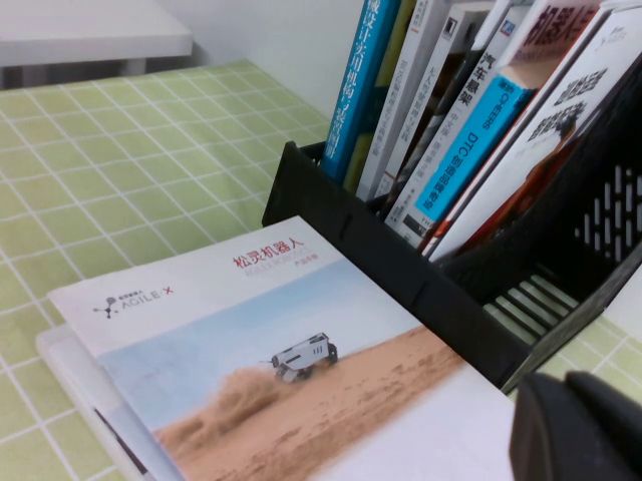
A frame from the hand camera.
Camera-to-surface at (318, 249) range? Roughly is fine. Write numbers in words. Forty-five centimetres
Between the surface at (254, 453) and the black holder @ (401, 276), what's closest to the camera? The surface at (254, 453)
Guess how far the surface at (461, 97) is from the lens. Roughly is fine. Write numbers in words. Thirty-nine centimetres
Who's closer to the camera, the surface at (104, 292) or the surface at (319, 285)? The surface at (104, 292)
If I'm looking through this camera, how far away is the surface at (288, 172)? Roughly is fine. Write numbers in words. Forty-eight centimetres
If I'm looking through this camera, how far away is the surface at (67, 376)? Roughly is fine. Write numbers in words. Thirty-three centimetres
